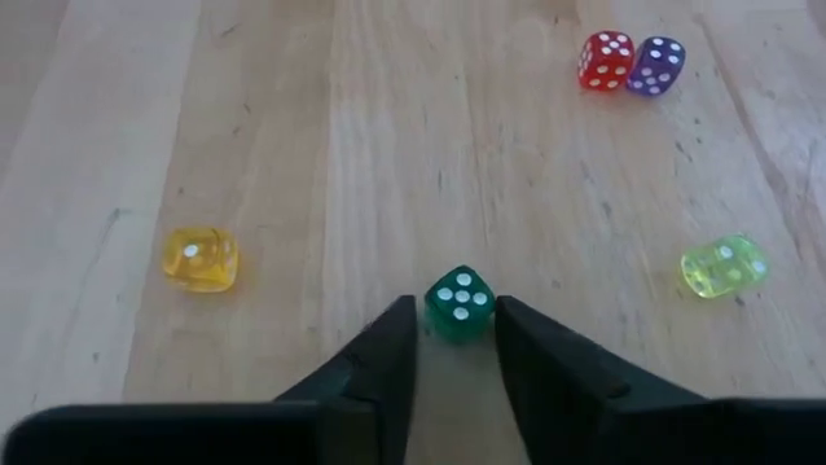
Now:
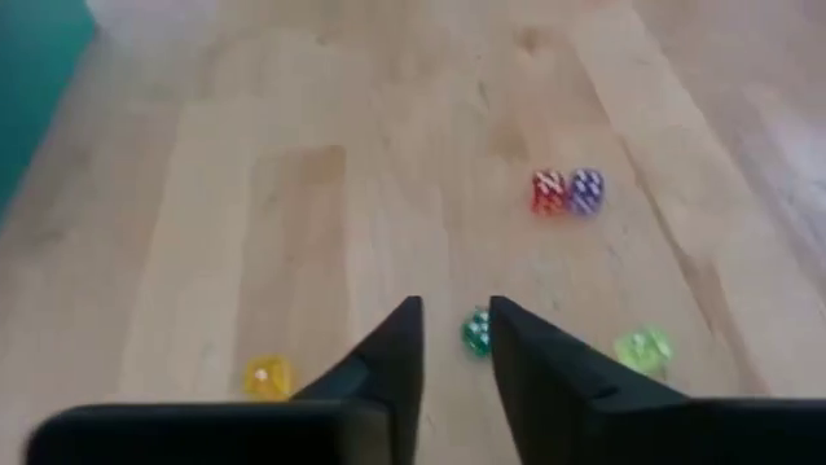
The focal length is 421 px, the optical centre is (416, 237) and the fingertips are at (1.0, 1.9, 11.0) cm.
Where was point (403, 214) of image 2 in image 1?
[410, 70]
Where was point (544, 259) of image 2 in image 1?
[594, 148]
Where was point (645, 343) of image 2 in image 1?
[730, 257]
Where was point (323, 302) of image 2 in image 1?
[291, 167]
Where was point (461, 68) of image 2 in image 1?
out of view
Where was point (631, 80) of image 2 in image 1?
out of view
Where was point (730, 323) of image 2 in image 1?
[821, 245]
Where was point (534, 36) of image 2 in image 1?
out of view
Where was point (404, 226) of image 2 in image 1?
[411, 85]
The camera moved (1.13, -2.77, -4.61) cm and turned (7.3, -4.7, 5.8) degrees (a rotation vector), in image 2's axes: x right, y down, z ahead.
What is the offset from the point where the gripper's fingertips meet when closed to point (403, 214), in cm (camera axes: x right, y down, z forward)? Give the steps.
Match in image 1: (410, 70)
Lens distortion: small
Without the rotation = (410, 70) rotated by (-7.3, 4.7, -5.8) degrees = (431, 129)
Parallax in y = 129 - 214 = -85 px
Pixels from centre = 129 - 237 = -108 px
Depth = (focal length · move down - pixels from centre · move ahead) / parallax = (421 · (-2.77) - (-108) · (-4.61)) / (-85) = (-1166.17 - 497.88) / (-85) = -1664.05 / (-85) = 19.6 cm
Right of the camera = (x - centre x) · depth / focal length = (403 - 416) · 19.6 / 421 = -0.6 cm
Down from the camera = (y - centre y) · depth / focal length = (214 - 237) · 19.6 / 421 = -1.1 cm
From the fingertips = (right, down, depth) - fingertips = (-0.6, -1.1, 19.6) - (1.0, 1.9, 11.0) = (-1.6, -3.0, 8.6) cm
Between the fingers? no
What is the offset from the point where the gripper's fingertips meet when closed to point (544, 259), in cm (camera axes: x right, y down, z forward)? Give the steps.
Match in image 1: (594, 148)
Lens distortion: small
Without the rotation = (594, 148) rotated by (-7.3, 4.7, -5.8) degrees = (624, 181)
Parallax in x = 624 - 544 = 80 px
Pixels from centre = 624 - 416 = 208 px
Depth = (focal length · move right - pixels from centre · move ahead) / parallax = (421 · 1.13 - 208 · (-4.61)) / 80 = (475.73 - (-958.88)) / 80 = 1434.61 / 80 = 17.9 cm
Right of the camera = (x - centre x) · depth / focal length = (544 - 416) · 17.9 / 421 = 5.4 cm
Down from the camera = (y - centre y) · depth / focal length = (259 - 237) · 17.9 / 421 = 0.9 cm
From the fingertips = (right, down, depth) - fingertips = (5.4, 0.9, 17.9) - (1.0, 1.9, 11.0) = (4.4, -1.0, 6.9) cm
Between the fingers? no
